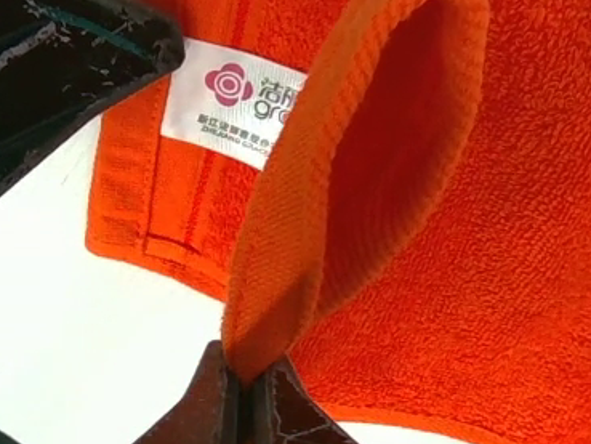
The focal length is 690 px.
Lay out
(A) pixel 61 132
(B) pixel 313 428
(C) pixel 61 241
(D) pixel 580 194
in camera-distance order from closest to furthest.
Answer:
1. (B) pixel 313 428
2. (A) pixel 61 132
3. (D) pixel 580 194
4. (C) pixel 61 241

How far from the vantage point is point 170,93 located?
18.7 centimetres

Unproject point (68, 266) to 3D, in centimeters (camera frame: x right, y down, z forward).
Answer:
(-7.8, 1.5, 23.1)

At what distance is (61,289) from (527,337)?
15.3cm

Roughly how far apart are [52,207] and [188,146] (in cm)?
5.8

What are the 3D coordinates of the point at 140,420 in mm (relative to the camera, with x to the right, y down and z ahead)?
(-61, 78, 263)

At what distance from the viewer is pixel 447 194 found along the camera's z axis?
0.598ft

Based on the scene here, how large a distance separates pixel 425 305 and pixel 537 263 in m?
0.032

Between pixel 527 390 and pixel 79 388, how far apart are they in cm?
16.3

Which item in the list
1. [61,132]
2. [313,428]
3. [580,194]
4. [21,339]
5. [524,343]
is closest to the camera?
[313,428]

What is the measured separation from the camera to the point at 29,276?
23.7 cm

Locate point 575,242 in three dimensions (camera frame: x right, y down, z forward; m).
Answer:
(0.072, 0.006, 0.183)

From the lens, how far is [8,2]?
132 mm

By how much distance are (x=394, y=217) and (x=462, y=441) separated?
11.7cm

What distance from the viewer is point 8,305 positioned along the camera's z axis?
246 millimetres

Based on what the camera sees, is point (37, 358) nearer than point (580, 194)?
No

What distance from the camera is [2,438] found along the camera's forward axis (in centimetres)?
28.6

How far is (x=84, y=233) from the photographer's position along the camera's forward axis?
22.3 cm

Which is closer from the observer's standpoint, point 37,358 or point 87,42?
point 87,42

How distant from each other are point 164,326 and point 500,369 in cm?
11.1

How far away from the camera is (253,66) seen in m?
0.176

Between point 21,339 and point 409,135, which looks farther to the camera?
point 21,339

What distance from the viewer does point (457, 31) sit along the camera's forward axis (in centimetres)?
12.4
